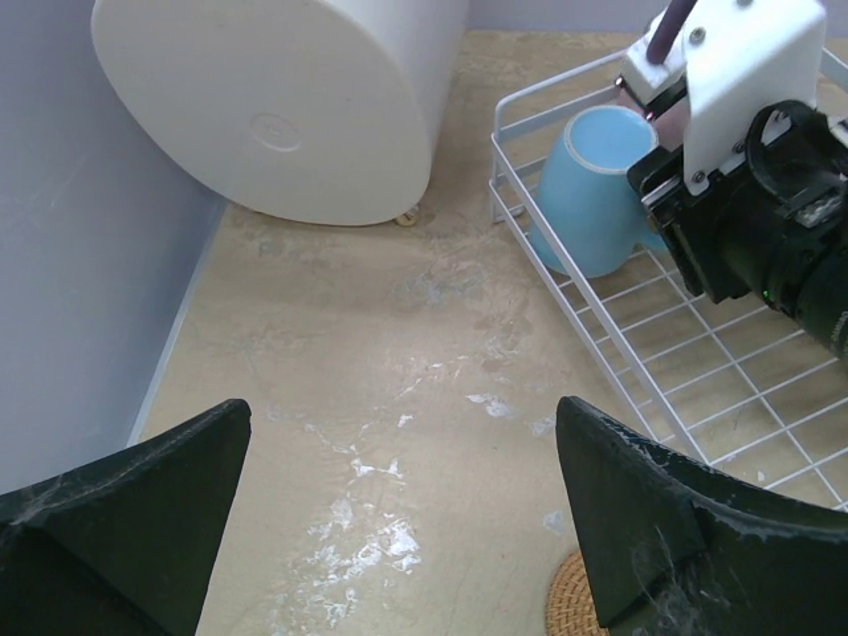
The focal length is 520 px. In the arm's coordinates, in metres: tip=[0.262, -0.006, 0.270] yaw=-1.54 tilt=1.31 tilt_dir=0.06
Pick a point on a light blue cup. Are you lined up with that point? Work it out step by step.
Light blue cup: pixel (592, 211)
Going straight down, the gripper lands at: (452, 516)
Gap right in the picture ≈ 0.101 m
Gap up in the picture ≈ 0.170 m
Picture right, in the arm's axes = (cos(yaw), sin(yaw)) = (cos(-1.54), sin(-1.54)) = (0.031, -1.000)
Picture up, in the arm's axes = (-sin(yaw), cos(yaw)) = (1.000, 0.031)
Move = gap right * picture right + gap up * picture up = 0.101 * (0.031, -1.000) + 0.170 * (1.000, 0.031) = (0.173, -0.096) m
New position = tip + move = (0.262, -0.006) + (0.173, -0.096) = (0.435, -0.102) m
Length of the move = sqrt(0.173^2 + (-0.096)^2) = 0.198 m
Lined up (within 0.02 m)? 0.198 >= 0.02, so no
